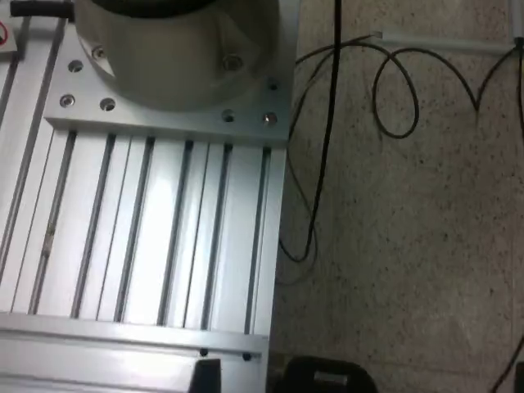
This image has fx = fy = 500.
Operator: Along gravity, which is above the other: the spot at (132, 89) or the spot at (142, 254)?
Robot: the spot at (132, 89)
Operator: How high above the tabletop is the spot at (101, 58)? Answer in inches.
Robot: 2 inches
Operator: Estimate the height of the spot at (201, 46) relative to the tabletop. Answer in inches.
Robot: 3 inches
